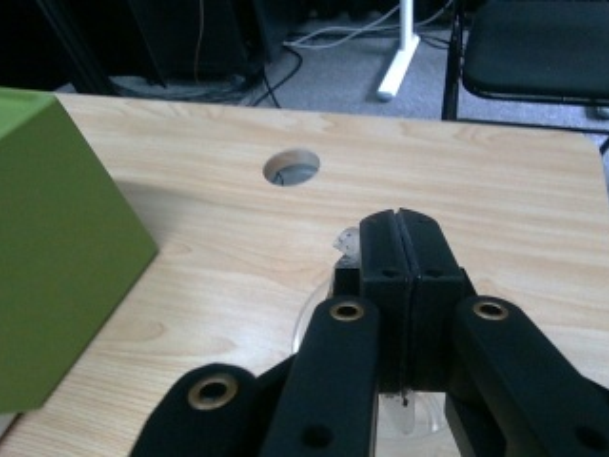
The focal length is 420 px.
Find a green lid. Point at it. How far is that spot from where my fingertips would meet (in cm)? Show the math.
Where the fingertips would meet: pixel (386, 252), depth ≈ 11.2 cm
Green lid: pixel (37, 267), depth ≈ 21.7 cm
Forward = object depth − fingertip depth = 21.7 − 11.2 = 10.5 cm
Right of the fingertips ≈ -17.6 cm
Down from the fingertips ≈ 1.4 cm
Distance = √(forward² + right² + down²) = √(10.5² + (-17.6)² + 1.4²) = 20.5 cm
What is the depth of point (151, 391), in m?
0.234
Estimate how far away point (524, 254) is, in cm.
27.4
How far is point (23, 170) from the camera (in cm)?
20.3
